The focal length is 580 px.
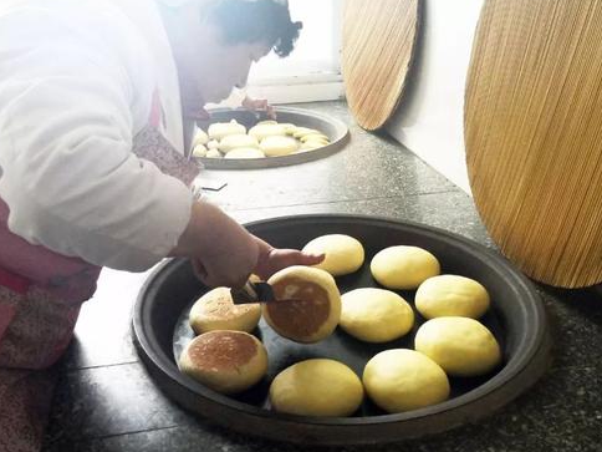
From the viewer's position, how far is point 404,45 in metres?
1.45

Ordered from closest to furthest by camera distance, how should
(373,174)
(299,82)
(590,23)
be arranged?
(590,23), (373,174), (299,82)

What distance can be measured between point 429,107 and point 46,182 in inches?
43.0

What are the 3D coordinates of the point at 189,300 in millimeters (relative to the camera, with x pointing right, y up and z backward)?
(-186, -124, -968)

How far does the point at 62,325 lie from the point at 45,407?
0.14 meters

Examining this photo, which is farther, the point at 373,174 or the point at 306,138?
the point at 306,138

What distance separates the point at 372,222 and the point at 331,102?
44.3 inches

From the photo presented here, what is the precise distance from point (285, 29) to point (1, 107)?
0.38 meters

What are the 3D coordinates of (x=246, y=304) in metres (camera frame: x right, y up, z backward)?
(-0.08, -0.12, -0.86)

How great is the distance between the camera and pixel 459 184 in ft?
4.21

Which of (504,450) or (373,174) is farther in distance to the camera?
(373,174)

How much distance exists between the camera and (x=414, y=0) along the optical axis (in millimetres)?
1410

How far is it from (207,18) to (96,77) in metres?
0.23

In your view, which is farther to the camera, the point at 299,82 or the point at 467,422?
the point at 299,82

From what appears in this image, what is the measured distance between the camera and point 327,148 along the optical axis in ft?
5.13

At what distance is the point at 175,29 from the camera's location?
0.73 meters

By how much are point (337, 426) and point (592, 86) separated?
535 millimetres

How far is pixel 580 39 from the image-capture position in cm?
78

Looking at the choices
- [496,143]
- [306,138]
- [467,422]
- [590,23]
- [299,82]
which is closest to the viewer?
[467,422]

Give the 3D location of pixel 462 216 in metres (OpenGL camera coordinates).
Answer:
(0.31, 0.02, -1.13)

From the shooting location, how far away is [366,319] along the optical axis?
838 millimetres

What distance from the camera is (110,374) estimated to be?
0.73 meters

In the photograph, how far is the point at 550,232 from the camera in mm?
832
